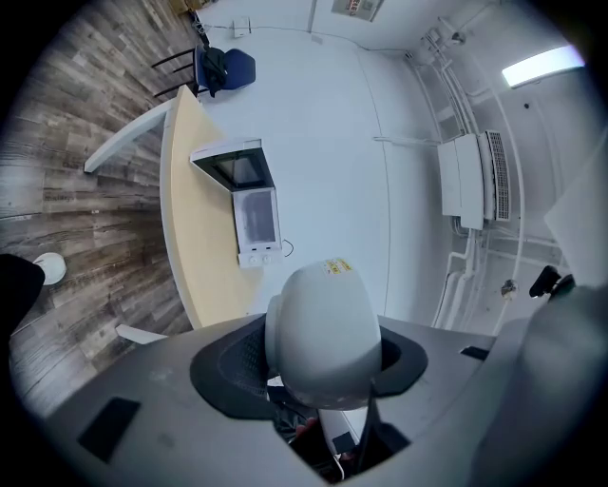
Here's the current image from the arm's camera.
Determine whether pixel (299, 135) is located at a distance greater than 60 centimetres from the camera. Answer yes or no.
Answer:
Yes
Pixel (424, 214) is how far from the camera (cm)? No need to be exact. Write numbers in words.
Answer:
One hundred forty-six centimetres
Pick the farther one: pixel (428, 270) or pixel (336, 254).
Answer:
Pixel (428, 270)
what's the real distance pixel (428, 270) to pixel (299, 135)
Use cm. No need to be exact. Write numbers in words.
Answer:
Two hundred twenty-eight centimetres
Depth comparison between pixel (379, 285) and pixel (333, 178): which is farther?
Answer:
Pixel (379, 285)
Give an estimate of the distance between pixel (210, 245) and pixel (424, 214). Use cm. No need to be exact. Write numbers in words.
Answer:
Two hundred eight centimetres
Tell me how far into the scene pixel (210, 245) sits, measured from the camera. Use cm. No need to be exact. Write numbers in words.
Answer:
Forty-nine centimetres
Estimate how far pixel (379, 285) lies from pixel (336, 254) in the physical scene. Use cm. No need to be exact. Write numbers in words.
Answer:
Sixty-eight centimetres
